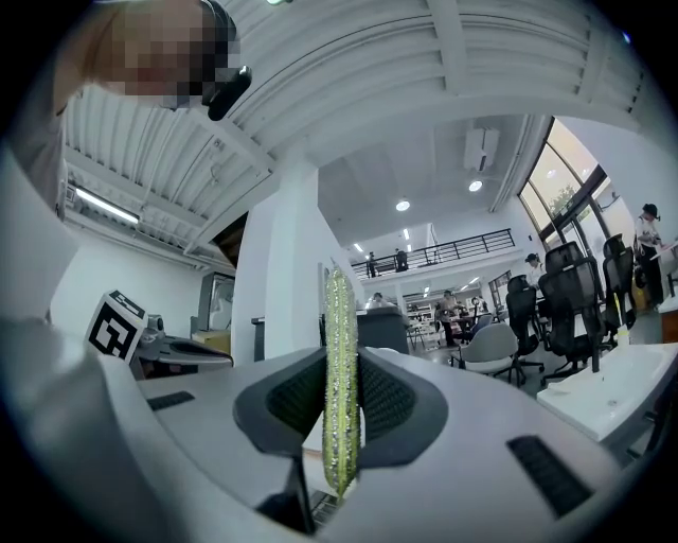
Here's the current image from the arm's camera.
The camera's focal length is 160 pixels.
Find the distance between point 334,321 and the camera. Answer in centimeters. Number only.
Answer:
9.5
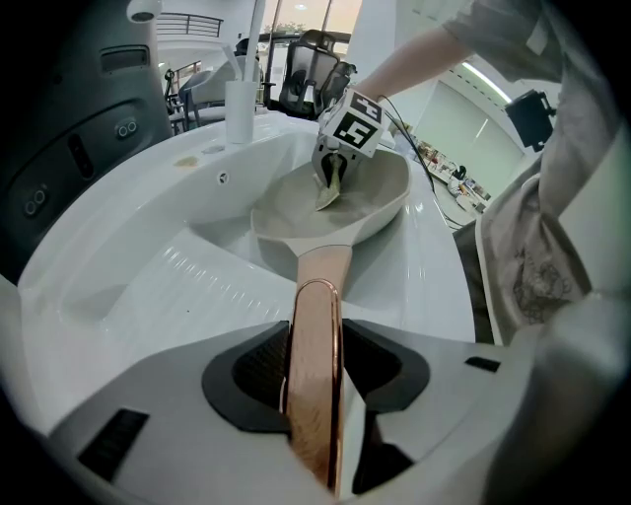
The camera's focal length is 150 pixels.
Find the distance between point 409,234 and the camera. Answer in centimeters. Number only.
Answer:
16.2
